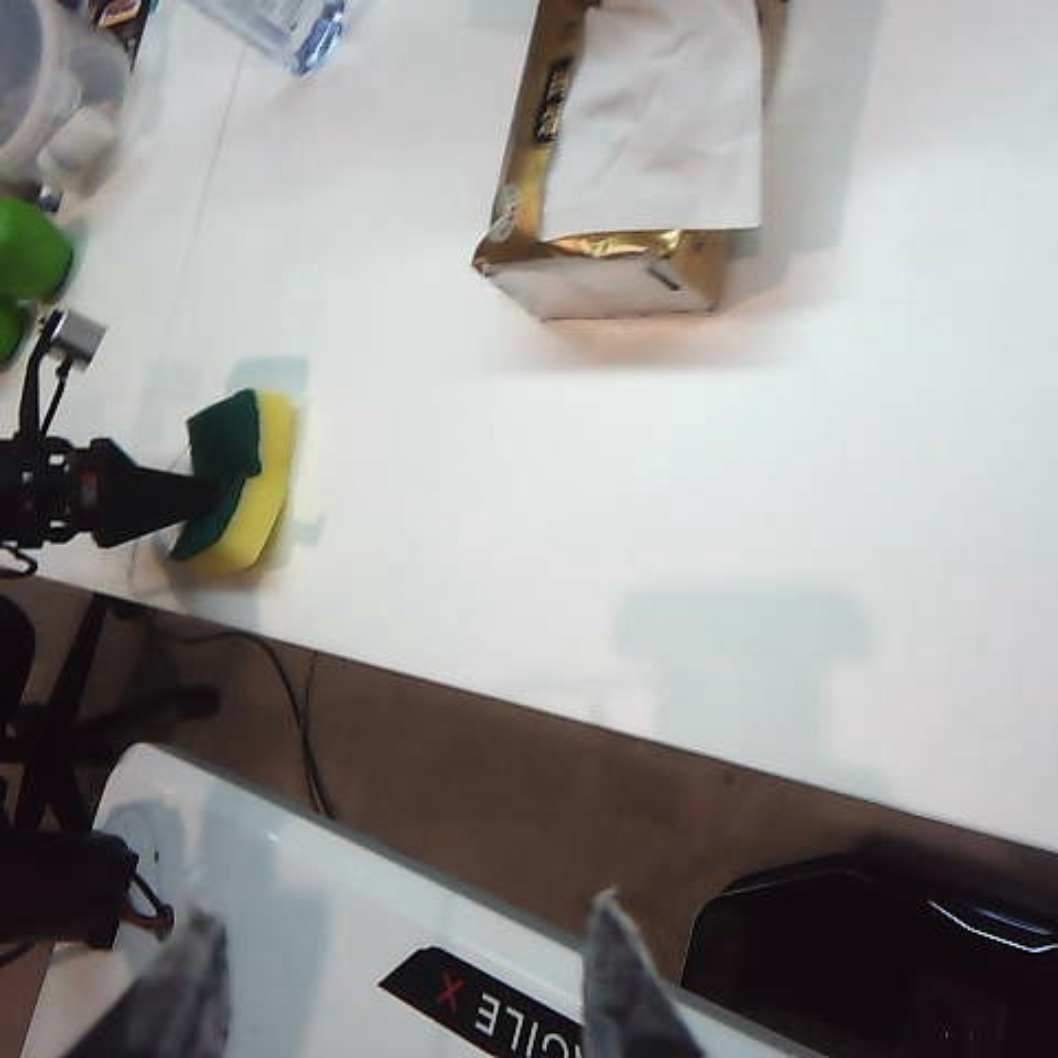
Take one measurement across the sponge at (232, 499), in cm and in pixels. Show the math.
Actual span ≈ 10.8 cm
Endpoints: (222, 574), (247, 390)
Span in pixels = √((247 − 222)² + (574 − 390)²) = 186 px
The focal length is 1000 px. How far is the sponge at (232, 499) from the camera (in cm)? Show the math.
Distance from the camera = focal length × actual span ÷ span in pixels = 1000 × 10.8 ÷ 186 = 58.1 cm
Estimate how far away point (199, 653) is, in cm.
201.6
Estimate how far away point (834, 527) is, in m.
0.360
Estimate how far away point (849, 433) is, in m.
0.365
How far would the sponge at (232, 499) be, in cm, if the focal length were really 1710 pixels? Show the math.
Distance from the camera = focal length × actual span ÷ span in pixels = 1710 × 10.8 ÷ 186 = 99.3 cm
